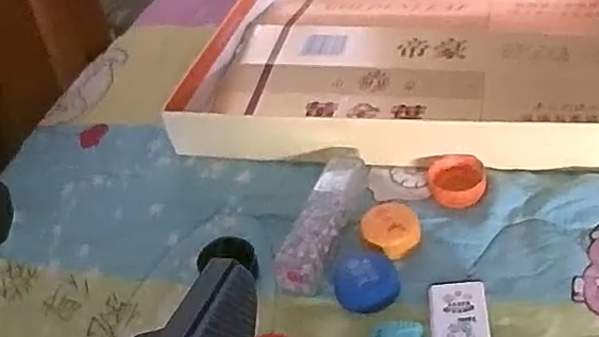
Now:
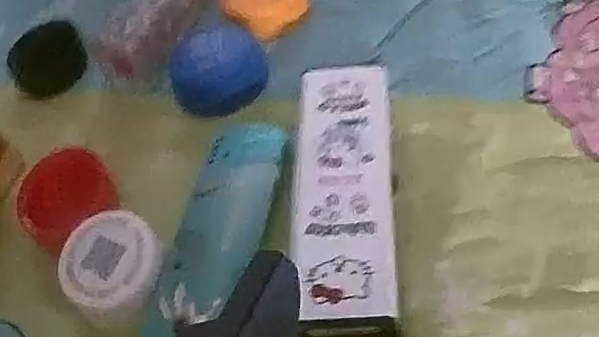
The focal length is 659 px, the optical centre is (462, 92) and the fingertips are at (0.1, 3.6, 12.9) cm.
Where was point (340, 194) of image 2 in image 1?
out of view
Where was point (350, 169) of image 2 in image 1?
out of view
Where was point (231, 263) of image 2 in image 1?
out of view
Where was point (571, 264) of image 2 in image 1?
out of view
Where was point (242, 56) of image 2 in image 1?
[384, 274]
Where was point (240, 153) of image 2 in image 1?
out of view
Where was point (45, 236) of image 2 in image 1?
out of view
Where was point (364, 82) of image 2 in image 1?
[470, 293]
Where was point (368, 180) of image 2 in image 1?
out of view
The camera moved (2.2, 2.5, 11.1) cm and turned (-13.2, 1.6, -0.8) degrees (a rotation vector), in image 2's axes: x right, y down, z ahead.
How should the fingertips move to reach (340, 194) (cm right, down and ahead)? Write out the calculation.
In image 1: out of view, so can't triangulate
Depth ≈ 15.8 cm
Right of the camera = (x − centre x) × depth / focal length = (340 − 462) × 15.8 / 659 = -2.9 cm
Down from the camera = (y − centre y) × depth / focal length = (194 − 92) × 15.8 / 659 = 2.4 cm
From the fingertips = (right, down, depth) − fingertips = (-2.9, 2.4, 15.8) − (0.1, 3.6, 12.9) = (-3.0, -1.2, 2.9) cm
Is that point where the fingertips would close? no
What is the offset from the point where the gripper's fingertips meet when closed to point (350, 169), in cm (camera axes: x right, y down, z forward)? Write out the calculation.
In image 1: out of view, so can't triangulate
Depth ≈ 16.3 cm
Right of the camera = (x − centre x) × depth / focal length = (350 − 462) × 16.3 / 659 = -2.8 cm
Down from the camera = (y − centre y) × depth / focal length = (169 − 92) × 16.3 / 659 = 1.9 cm
From the fingertips = (right, down, depth) − fingertips = (-2.8, 1.9, 16.3) − (0.1, 3.6, 12.9) = (-2.9, -1.7, 3.4) cm
Is that point where the fingertips would close? no
